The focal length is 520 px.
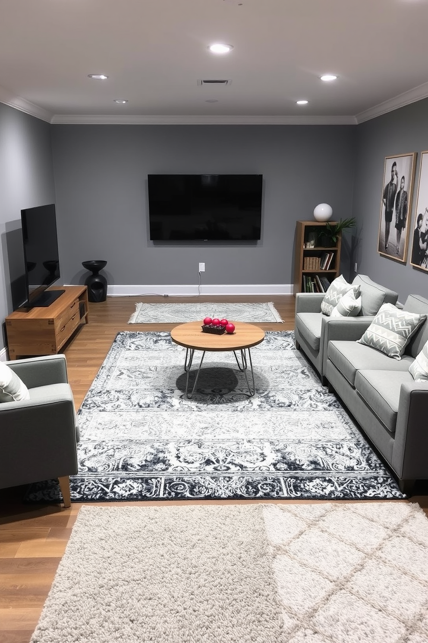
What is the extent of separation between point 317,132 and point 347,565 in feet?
20.0

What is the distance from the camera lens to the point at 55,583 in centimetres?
215

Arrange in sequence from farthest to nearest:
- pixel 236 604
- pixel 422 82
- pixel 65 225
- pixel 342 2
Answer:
pixel 65 225 → pixel 422 82 → pixel 342 2 → pixel 236 604

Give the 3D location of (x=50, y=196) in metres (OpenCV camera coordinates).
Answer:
(-2.18, -1.66, 6.89)

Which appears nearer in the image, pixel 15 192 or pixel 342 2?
pixel 342 2

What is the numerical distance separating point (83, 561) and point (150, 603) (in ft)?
1.32

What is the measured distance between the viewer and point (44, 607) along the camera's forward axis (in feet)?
6.67

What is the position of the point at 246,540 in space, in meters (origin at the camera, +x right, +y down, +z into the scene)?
(0.15, 1.03, 2.42)

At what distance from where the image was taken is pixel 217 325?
162 inches

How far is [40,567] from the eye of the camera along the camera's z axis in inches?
90.0

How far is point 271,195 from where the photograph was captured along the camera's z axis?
23.8 ft

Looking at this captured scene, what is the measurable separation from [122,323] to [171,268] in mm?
1617

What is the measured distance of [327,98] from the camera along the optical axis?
5449 mm

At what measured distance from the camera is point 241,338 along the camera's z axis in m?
4.00

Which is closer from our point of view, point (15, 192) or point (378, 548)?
point (378, 548)

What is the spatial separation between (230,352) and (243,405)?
1328mm

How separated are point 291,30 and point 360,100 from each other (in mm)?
2833

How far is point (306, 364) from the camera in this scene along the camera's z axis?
471cm

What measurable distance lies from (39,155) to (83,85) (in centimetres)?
193

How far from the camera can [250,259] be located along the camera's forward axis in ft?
24.4

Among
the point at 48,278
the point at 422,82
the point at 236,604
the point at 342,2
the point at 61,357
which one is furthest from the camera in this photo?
the point at 48,278

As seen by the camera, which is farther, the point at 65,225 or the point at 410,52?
the point at 65,225

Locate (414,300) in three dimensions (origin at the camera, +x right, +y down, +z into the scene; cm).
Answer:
(151, -15, 388)
